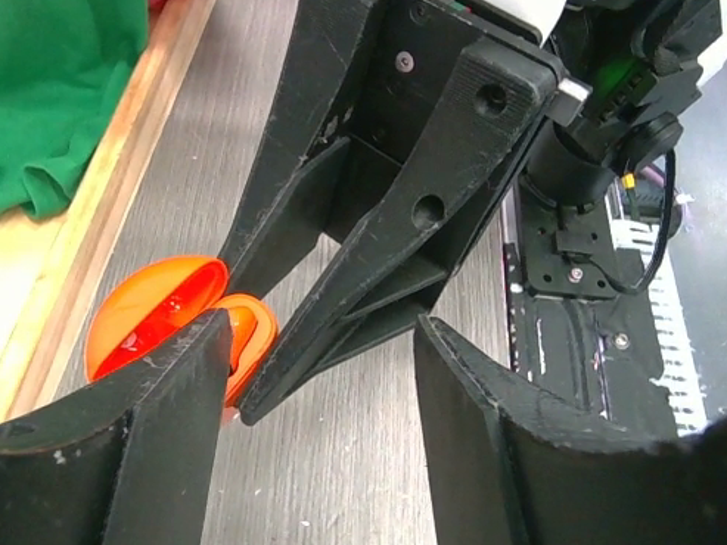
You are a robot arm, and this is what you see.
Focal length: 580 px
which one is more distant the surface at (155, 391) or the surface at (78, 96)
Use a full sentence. Out of the surface at (155, 391) and the surface at (78, 96), the one further from the camera is the surface at (78, 96).
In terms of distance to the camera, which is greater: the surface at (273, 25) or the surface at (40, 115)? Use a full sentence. Given the surface at (273, 25) and the surface at (40, 115), the farther one from the lens is the surface at (273, 25).
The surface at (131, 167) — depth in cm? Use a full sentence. From where the picture was taken, the surface at (131, 167) is about 40.2 cm away.
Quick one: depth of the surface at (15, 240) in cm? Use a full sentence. As far as I can tell, the surface at (15, 240) is 38.2 cm from the camera.
